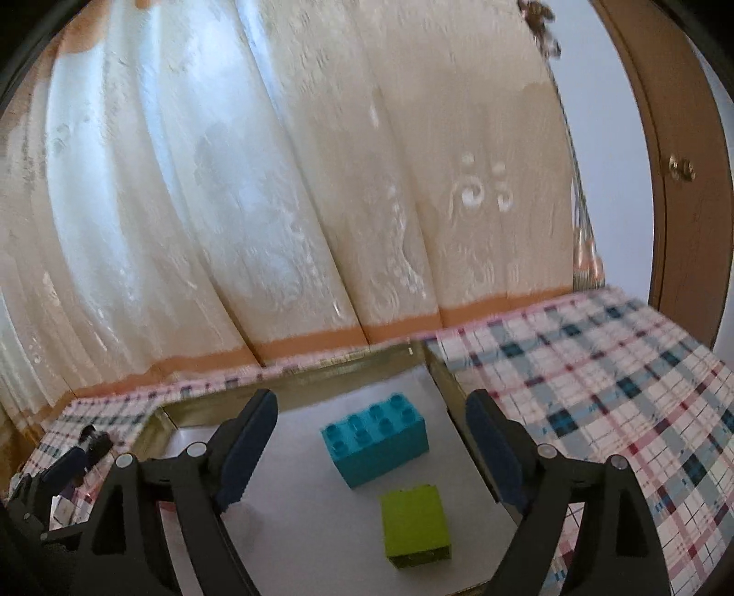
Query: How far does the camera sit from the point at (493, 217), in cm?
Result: Roughly 26.9cm.
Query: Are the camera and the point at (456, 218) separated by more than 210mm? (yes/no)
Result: yes
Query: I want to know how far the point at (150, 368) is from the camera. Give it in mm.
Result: Roughly 355mm from the viewpoint.
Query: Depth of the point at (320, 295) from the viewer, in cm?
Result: 31.4cm from the camera.
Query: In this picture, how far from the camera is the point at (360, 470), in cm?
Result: Roughly 16.5cm from the viewpoint.
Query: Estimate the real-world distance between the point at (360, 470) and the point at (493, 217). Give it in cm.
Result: That's roughly 27.0cm.
